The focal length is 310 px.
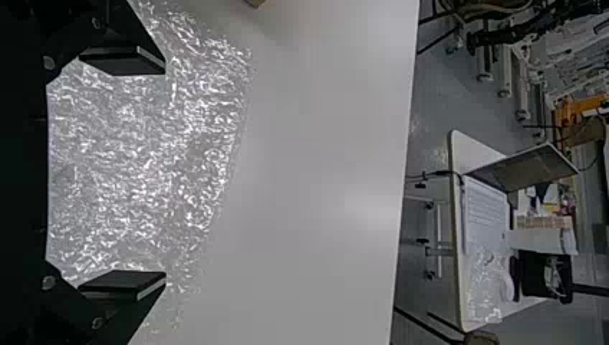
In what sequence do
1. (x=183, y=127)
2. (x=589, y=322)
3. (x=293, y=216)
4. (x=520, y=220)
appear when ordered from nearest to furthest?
(x=183, y=127)
(x=293, y=216)
(x=520, y=220)
(x=589, y=322)

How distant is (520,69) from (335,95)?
436.3 centimetres

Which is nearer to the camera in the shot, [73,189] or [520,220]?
[73,189]

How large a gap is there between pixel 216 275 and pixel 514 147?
162.44 inches

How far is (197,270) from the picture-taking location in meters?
0.312

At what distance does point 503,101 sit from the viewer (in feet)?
11.490

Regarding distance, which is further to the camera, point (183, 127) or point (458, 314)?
point (458, 314)

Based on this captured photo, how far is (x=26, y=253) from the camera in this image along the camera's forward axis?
3.28 inches

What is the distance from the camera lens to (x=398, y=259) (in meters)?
1.891

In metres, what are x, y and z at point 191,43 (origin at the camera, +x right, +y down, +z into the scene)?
(-0.124, -0.134, 0.326)

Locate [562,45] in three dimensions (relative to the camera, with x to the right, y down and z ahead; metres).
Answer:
(3.109, -1.548, 3.804)

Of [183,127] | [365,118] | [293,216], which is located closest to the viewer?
[183,127]

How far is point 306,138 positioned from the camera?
0.422m

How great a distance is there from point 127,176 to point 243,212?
124mm

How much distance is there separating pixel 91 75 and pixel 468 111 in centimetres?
314.1

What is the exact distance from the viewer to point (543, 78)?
4328 millimetres

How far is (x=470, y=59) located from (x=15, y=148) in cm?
353.7

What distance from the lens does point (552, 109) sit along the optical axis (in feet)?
15.597

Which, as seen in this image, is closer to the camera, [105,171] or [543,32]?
[105,171]

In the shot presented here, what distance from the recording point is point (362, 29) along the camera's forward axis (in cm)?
53.1

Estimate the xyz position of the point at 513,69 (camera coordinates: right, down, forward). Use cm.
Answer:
(248.9, -123.8, 377.4)

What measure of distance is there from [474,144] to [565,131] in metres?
3.398

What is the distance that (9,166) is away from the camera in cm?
8.1
